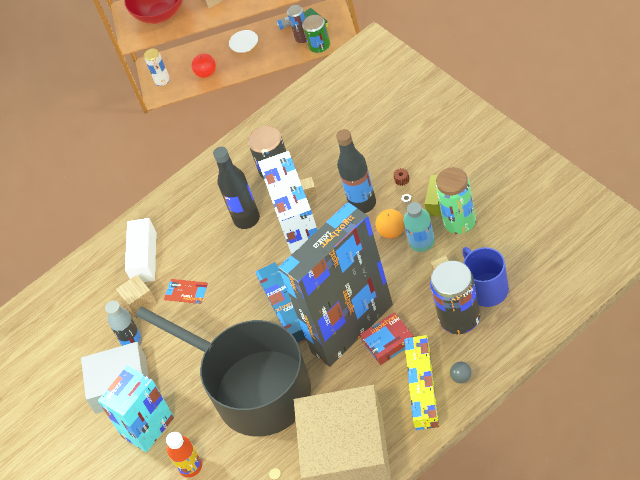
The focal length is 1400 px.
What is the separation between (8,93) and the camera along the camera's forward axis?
4789 mm

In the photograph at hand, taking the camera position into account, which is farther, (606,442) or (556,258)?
(606,442)

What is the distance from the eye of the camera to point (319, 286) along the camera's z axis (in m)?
2.61

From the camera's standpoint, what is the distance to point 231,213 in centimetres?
300.8

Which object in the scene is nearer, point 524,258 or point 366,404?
point 366,404

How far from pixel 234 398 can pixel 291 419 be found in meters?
0.14

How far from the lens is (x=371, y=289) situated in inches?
108.56

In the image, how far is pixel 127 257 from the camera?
117.55 inches

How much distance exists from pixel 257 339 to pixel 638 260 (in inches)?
30.68

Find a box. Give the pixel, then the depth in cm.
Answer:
[386, 338], 277.8 cm

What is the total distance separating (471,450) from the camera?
3.68 m

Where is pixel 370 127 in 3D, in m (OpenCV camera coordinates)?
(0.113, -0.252, 3.139)

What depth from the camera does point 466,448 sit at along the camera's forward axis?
12.101 feet

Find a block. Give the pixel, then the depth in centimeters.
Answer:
[141,249], 299.1 centimeters

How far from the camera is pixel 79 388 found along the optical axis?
2.88 meters

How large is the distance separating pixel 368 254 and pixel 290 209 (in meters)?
0.21

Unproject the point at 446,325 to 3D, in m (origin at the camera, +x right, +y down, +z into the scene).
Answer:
(0.250, 0.169, 2.766)

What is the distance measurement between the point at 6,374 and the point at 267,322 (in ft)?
1.97

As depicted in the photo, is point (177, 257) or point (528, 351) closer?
point (528, 351)
